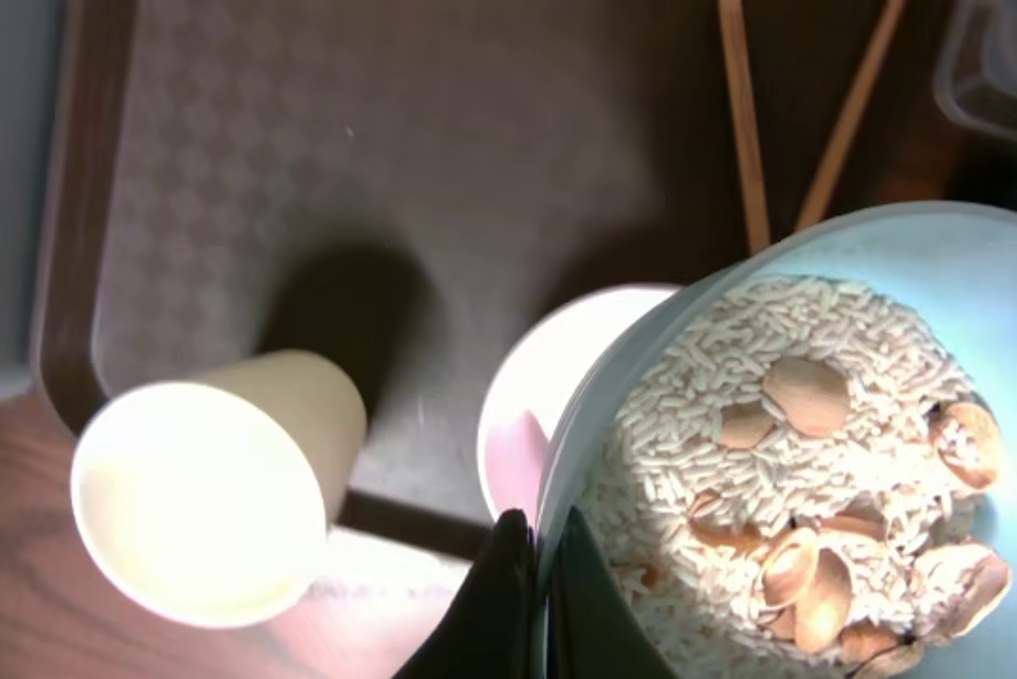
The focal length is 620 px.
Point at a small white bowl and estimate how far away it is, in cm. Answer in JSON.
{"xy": [562, 347], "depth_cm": 21.8}
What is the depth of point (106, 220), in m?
0.244
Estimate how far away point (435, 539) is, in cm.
27.4
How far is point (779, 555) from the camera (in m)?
0.121
